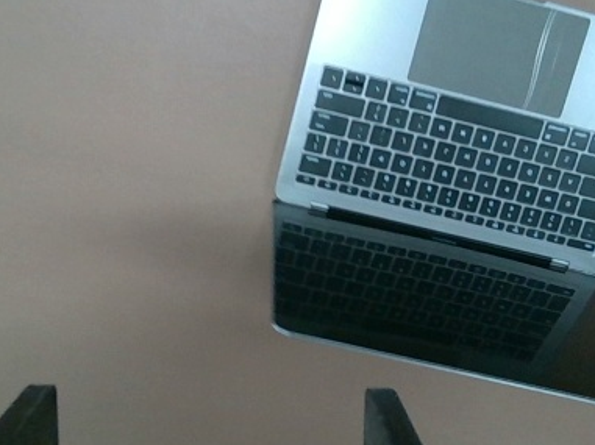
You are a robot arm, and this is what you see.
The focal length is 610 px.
Please give the horizontal and the vertical move that line up the jaws with the laptop @ (481, 133). No need to be exact. Use a full sentence.
To point right at the laptop @ (481, 133), I need to shift 204 mm right and 70 mm up.
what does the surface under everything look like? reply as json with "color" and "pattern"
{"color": "pinkish tan", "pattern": "plain"}
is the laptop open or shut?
the laptop is open.
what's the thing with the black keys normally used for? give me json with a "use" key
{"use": "typing and general computing"}
